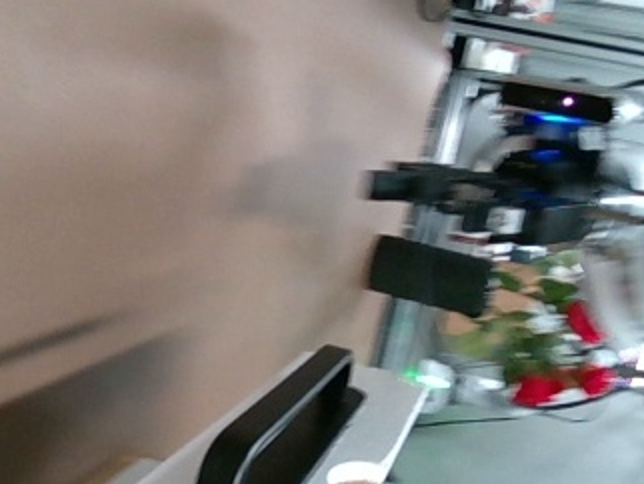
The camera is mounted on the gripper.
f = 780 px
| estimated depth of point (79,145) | 39.1 cm. |
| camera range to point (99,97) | 40.0 cm. |
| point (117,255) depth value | 45.4 cm. |
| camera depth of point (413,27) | 115.7 cm. |
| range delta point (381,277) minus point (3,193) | 92.8 cm. |
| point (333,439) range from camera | 39.7 cm. |
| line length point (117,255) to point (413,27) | 81.2 cm. |
